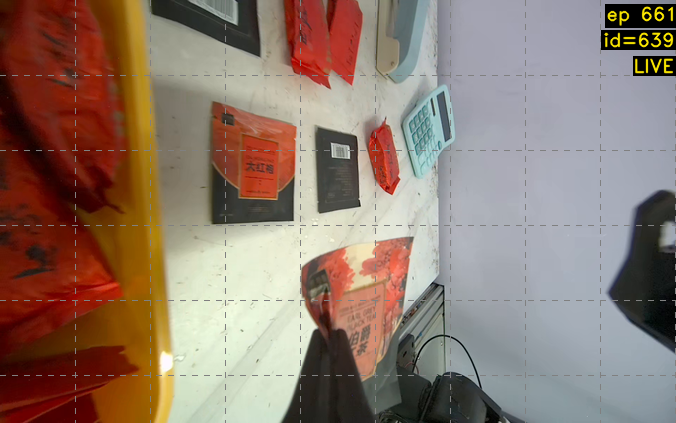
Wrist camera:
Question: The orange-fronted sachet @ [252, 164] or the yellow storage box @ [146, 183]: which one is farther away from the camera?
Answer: The orange-fronted sachet.

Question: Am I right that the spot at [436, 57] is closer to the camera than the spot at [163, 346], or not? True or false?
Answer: False.

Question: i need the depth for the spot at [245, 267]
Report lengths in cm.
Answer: About 20.8 centimeters.

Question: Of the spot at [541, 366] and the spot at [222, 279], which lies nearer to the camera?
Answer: The spot at [222, 279].

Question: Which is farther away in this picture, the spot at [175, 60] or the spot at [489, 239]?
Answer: The spot at [489, 239].

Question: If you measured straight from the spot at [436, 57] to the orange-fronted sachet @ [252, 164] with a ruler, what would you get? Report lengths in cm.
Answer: About 54.7 centimeters.

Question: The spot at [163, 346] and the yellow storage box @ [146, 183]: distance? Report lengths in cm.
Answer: About 6.8 centimeters.

